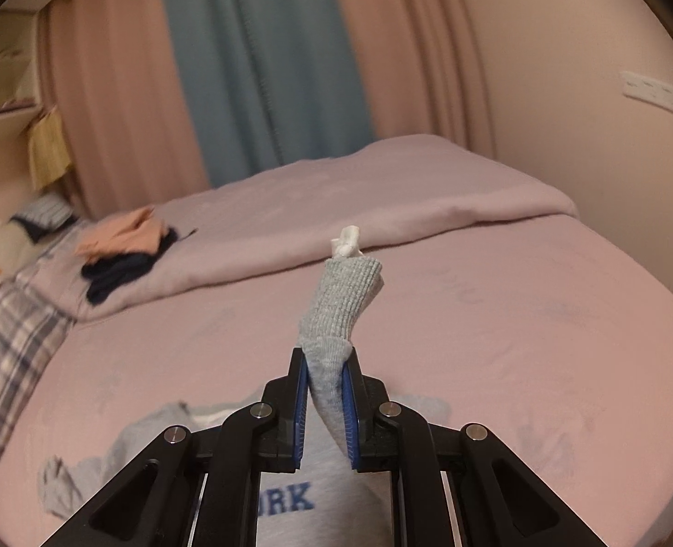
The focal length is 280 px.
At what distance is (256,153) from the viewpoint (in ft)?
3.975

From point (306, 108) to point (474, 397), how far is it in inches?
50.29

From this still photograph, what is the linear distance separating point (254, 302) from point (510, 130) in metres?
1.451

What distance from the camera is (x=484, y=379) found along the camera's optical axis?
1.002 feet

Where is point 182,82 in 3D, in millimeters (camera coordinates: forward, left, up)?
(974, 711, 920)

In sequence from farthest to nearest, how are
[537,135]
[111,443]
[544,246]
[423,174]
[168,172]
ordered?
[168,172] → [537,135] → [423,174] → [544,246] → [111,443]

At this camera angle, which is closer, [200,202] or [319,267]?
[319,267]

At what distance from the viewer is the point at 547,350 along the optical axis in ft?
1.002

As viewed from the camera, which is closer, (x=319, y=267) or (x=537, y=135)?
(x=319, y=267)

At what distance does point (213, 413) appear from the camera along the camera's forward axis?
32.8 centimetres

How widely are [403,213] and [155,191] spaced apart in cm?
128.7

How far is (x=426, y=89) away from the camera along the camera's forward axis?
1138 mm

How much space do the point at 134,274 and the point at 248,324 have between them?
0.416m

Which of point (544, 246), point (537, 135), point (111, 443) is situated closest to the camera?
point (111, 443)

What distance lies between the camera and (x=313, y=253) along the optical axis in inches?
23.84

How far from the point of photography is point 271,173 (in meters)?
1.147

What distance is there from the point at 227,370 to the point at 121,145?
140.0 cm

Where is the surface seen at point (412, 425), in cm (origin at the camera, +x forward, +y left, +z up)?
(7.2, -2.2, -4.4)

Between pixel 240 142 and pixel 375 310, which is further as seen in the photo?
pixel 240 142

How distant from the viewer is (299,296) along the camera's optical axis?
0.540 m

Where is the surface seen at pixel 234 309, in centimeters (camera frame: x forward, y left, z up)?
(54.4, 20.4, -7.3)

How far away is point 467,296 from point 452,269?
0.083 metres

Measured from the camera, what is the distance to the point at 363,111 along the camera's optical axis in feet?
3.925
